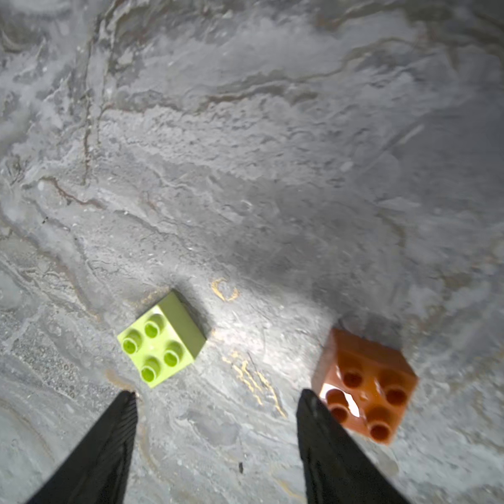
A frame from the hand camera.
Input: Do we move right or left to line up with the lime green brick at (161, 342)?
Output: left
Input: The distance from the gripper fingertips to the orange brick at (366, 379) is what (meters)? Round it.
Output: 0.06
